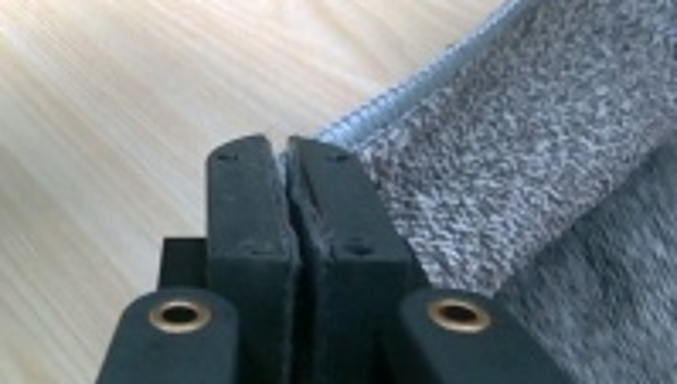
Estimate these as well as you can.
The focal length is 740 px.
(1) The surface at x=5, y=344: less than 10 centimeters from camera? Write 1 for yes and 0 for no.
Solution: 0
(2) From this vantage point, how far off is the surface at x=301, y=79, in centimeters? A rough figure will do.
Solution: About 29 centimeters from the camera.
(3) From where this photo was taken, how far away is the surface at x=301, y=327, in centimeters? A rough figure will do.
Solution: Approximately 9 centimeters.
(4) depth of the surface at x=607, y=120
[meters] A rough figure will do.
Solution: Around 0.20 meters.
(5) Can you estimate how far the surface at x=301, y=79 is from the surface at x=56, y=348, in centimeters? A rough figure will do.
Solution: ~14 centimeters
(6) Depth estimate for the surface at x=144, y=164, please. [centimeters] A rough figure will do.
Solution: Roughly 25 centimeters from the viewpoint.
